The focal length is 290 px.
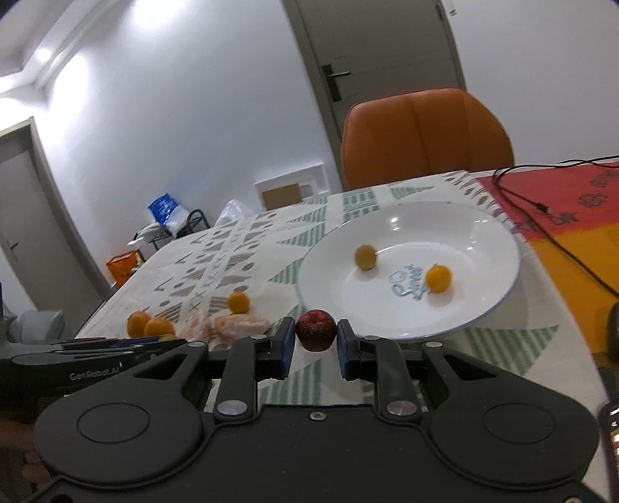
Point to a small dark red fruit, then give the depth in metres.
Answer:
[315, 330], 0.128 metres

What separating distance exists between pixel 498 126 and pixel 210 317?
0.78 metres

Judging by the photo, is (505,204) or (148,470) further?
(505,204)

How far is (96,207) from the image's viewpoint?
2011mm

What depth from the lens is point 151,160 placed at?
69.48 inches

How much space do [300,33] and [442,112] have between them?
113.9 centimetres

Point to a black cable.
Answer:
(542, 205)

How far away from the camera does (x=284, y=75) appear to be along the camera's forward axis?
4.651 ft

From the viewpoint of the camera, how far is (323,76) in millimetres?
1400

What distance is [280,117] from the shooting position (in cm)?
155.7

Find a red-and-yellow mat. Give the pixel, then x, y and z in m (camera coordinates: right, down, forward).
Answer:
(561, 217), at (0.315, -0.050, 0.273)

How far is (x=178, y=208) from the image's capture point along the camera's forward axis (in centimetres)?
185.5

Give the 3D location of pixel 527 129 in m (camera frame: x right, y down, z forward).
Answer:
(0.845, -0.511, 0.853)

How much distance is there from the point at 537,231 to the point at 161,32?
2197 millimetres

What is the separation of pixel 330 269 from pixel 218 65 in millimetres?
1725

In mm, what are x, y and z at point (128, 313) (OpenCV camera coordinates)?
(-299, 92, 378)

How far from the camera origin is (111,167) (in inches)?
71.21

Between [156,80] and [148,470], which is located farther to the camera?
[156,80]

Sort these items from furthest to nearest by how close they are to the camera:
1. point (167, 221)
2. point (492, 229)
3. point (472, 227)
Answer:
point (167, 221)
point (472, 227)
point (492, 229)

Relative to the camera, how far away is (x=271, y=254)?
387 mm
